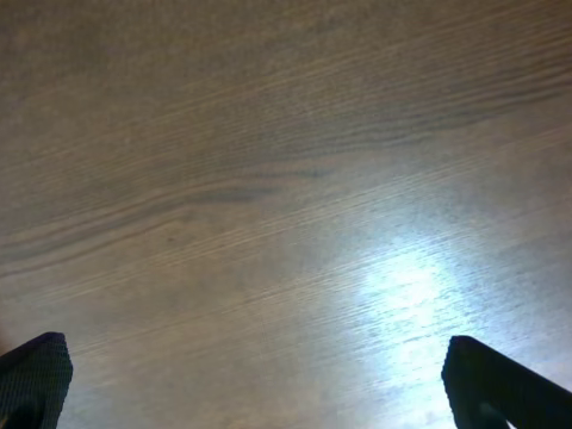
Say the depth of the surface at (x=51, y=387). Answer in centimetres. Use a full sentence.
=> The surface at (x=51, y=387) appears at a camera distance of 8.3 centimeters.
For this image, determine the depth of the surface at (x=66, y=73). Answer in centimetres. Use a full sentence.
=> The distance from the camera to the surface at (x=66, y=73) is 22.5 centimeters.
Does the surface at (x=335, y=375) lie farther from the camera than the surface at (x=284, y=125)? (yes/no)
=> Yes
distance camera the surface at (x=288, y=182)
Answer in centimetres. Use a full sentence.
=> The depth of the surface at (x=288, y=182) is 26.5 centimeters.
